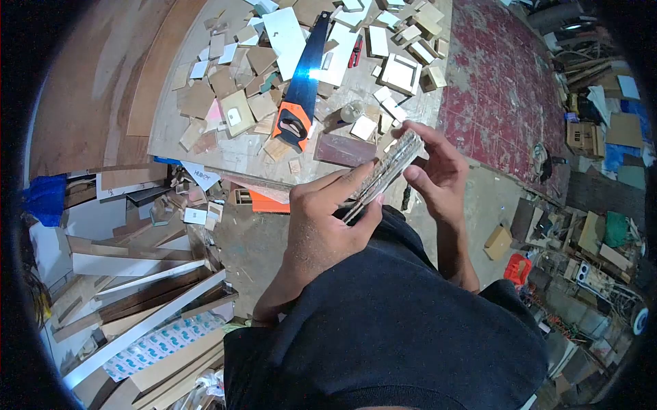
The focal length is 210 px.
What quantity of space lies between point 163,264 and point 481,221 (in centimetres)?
270.0

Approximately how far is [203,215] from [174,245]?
340 millimetres

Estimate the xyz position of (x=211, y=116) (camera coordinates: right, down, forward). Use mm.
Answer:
(-461, -346, 597)

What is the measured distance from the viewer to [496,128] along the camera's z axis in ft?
4.498

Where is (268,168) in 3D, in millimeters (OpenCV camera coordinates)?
(-241, -147, 676)

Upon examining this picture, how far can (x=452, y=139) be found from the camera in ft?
4.462

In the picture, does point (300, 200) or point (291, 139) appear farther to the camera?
point (291, 139)

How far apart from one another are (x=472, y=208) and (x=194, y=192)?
229.4 centimetres

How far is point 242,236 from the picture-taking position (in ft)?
4.779

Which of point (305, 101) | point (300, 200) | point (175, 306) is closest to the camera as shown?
point (300, 200)

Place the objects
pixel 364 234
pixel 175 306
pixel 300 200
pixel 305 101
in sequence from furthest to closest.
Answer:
pixel 175 306, pixel 305 101, pixel 364 234, pixel 300 200

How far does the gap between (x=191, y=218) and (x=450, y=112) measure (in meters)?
2.089

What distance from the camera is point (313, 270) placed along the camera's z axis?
0.743 ft

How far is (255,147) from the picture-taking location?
65.4 cm

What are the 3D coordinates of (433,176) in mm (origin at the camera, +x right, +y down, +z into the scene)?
(130, -51, 272)

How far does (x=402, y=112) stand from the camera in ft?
2.224

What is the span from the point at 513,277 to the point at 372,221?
2.729m

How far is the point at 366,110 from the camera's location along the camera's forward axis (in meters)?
0.668

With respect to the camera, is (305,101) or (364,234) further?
(305,101)

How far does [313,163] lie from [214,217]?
111.1 centimetres

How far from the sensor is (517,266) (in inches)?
71.03

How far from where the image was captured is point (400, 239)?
1.299ft
